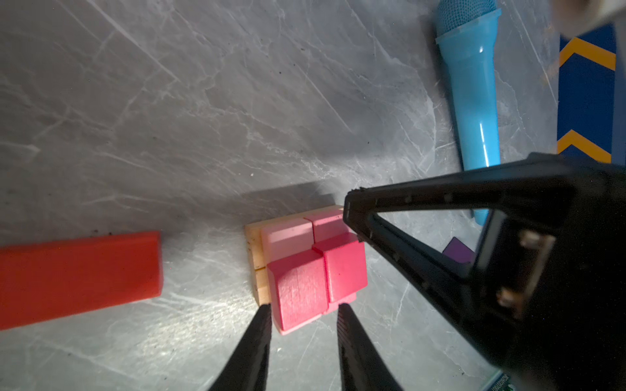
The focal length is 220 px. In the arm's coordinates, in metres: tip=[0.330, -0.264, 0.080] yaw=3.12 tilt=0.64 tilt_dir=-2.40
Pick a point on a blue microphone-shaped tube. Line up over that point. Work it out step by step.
Blue microphone-shaped tube: pixel (469, 91)
Spot straight below the gripper: (283, 295)
Error right in the picture ~ 0.203 m
Error up in the picture ~ 0.137 m
Picture right, in the arm's axes = (cos(yaw), sin(yaw)) = (cos(3.12), sin(3.12)) = (-1.000, 0.022)
Picture up, in the arm's axes = (-sin(yaw), cos(yaw)) = (-0.022, -1.000)
Move = error right * picture right + error up * picture up = 0.203 * (-1.000, 0.022) + 0.137 * (-0.022, -1.000) = (-0.206, -0.133) m
Goal = tip + move = (0.330, -0.264) + (-0.206, -0.133) = (0.124, -0.397) m
Distance to move = sqrt((-0.206)**2 + (-0.133)**2) = 0.245 m
Lined up before the move (within 0.02 m)? 0.245 >= 0.02, so no
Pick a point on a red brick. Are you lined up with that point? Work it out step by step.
Red brick: pixel (77, 277)
Spot straight below the gripper: (283, 295)
Error right in the picture ~ -0.086 m
Error up in the picture ~ 0.015 m
Picture right, in the arm's axes = (cos(yaw), sin(yaw)) = (cos(3.12), sin(3.12)) = (-1.000, 0.022)
Picture up, in the arm's axes = (-sin(yaw), cos(yaw)) = (-0.022, -1.000)
Move = error right * picture right + error up * picture up = -0.086 * (-1.000, 0.022) + 0.015 * (-0.022, -1.000) = (0.086, -0.017) m
Goal = tip + move = (0.330, -0.264) + (0.086, -0.017) = (0.416, -0.281) m
Distance to move = sqrt(0.086**2 + (-0.017)**2) = 0.088 m
Lined up (within 0.02 m)? 0.088 >= 0.02, so no
